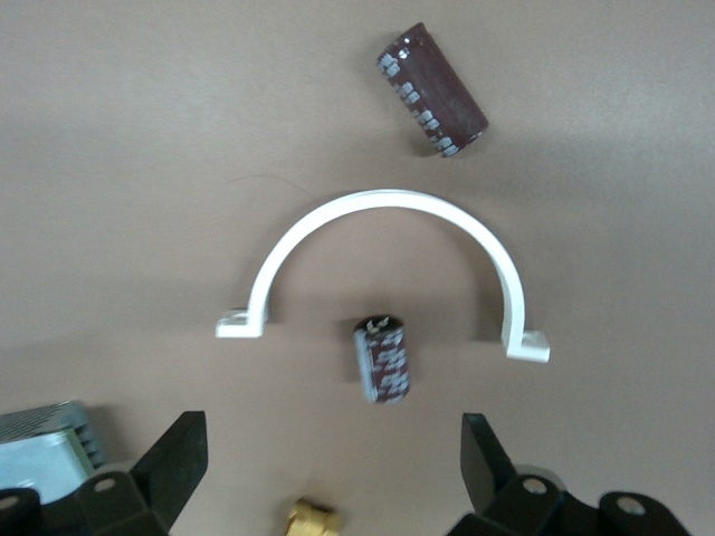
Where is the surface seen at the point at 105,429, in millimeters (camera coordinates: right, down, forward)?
(-181, 111, 304)

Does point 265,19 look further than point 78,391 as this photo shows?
No

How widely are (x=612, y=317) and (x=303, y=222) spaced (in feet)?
0.676

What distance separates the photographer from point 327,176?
0.251m

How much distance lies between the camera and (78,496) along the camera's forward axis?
0.332ft

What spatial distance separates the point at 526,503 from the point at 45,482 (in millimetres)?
306

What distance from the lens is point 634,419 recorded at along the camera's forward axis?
0.301 meters

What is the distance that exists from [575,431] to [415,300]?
15.4 centimetres

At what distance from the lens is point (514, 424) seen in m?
0.302

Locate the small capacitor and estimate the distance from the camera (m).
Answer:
[382, 357], 0.256 m

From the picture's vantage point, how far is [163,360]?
0.941ft

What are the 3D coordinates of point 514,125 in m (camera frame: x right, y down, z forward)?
(0.086, -0.083, 0.242)

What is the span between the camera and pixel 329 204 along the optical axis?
24.6 centimetres

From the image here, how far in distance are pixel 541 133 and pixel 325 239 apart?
138mm

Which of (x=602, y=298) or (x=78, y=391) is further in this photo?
(x=78, y=391)

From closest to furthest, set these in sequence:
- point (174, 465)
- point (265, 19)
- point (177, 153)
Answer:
point (174, 465) < point (265, 19) < point (177, 153)

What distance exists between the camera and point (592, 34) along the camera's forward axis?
22.8cm

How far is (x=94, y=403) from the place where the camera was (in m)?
0.297
